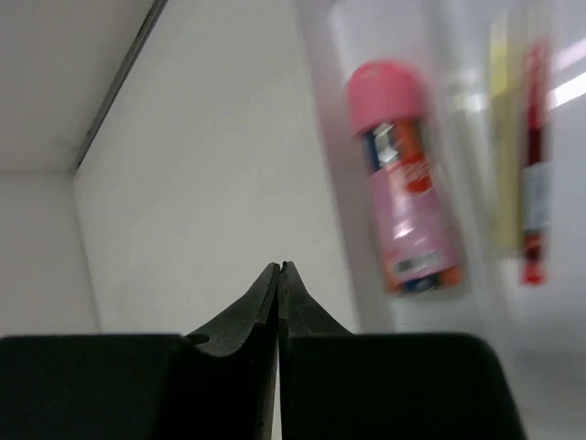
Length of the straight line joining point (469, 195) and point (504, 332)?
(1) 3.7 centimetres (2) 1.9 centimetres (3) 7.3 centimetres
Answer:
3
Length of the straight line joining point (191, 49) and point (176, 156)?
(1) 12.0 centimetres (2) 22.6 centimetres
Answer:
1
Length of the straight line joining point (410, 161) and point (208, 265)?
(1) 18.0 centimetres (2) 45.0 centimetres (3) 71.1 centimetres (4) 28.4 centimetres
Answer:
4
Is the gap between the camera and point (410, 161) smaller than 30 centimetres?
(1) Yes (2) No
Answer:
1
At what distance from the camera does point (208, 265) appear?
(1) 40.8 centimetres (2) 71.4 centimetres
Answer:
1
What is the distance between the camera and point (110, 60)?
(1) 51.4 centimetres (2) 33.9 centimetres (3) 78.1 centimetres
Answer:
1
